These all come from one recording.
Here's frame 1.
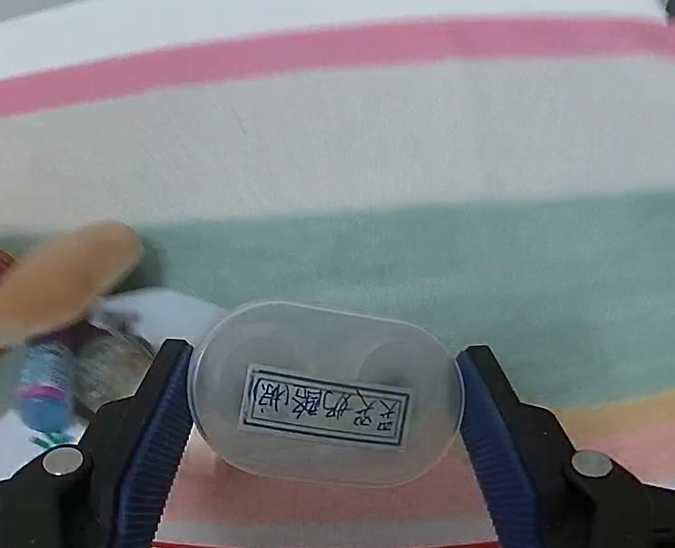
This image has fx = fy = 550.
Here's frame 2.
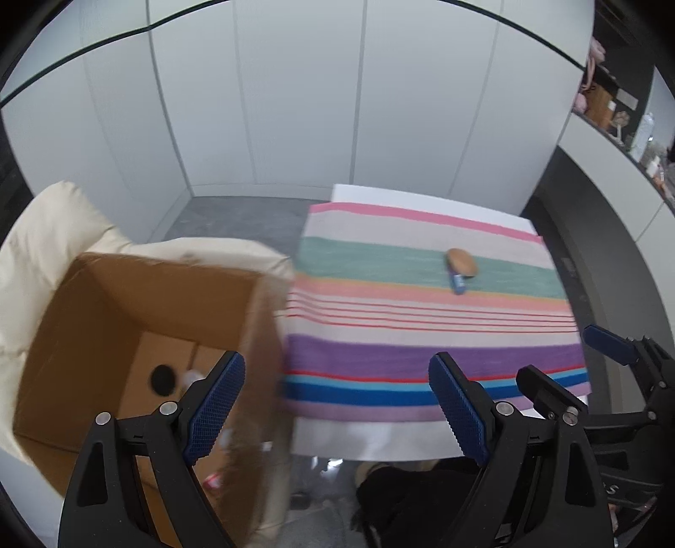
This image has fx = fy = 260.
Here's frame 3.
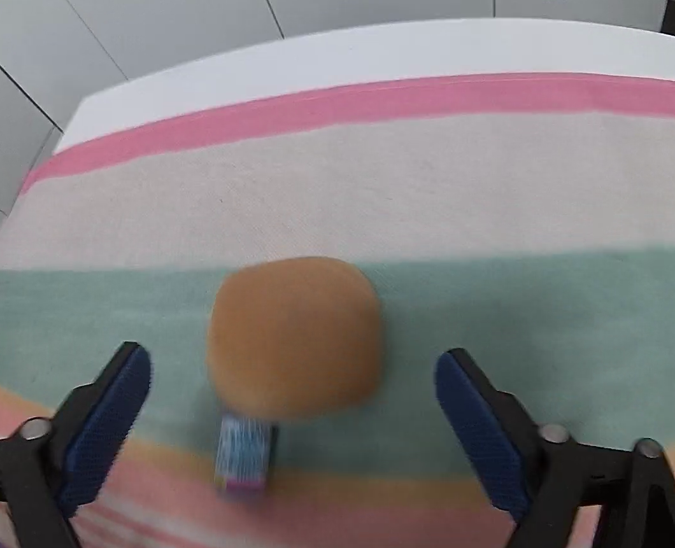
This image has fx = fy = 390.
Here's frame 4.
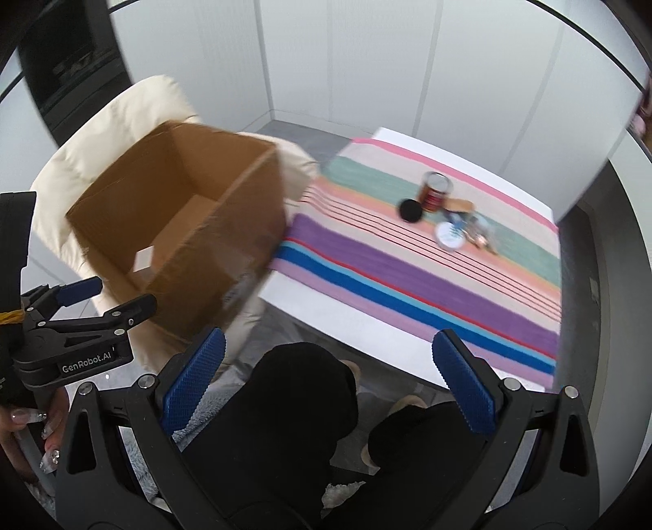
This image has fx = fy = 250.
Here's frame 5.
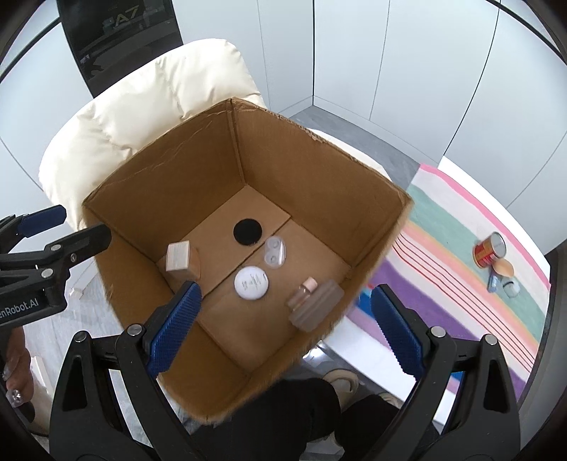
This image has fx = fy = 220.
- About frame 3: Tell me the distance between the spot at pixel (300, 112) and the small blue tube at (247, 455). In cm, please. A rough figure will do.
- Estimated: 18 centimeters.
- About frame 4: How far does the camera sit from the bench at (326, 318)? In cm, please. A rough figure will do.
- Maybe 37 centimeters.
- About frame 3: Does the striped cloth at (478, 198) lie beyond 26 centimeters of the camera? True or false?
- false
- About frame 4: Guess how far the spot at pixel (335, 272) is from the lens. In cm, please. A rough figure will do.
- About 40 centimeters.
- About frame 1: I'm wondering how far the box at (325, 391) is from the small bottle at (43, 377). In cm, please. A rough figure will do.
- Roughly 12 centimeters.
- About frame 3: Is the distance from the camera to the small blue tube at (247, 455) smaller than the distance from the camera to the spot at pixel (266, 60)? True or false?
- true
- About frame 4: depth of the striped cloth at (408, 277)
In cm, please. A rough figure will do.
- 40 centimeters.
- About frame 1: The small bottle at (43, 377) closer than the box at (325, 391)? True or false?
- false
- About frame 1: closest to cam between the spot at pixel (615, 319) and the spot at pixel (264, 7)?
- The spot at pixel (615, 319) is nearer.
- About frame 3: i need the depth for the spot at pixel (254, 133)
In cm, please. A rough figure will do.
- Maybe 21 centimeters.
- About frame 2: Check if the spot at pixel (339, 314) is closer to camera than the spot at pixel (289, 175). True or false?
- true
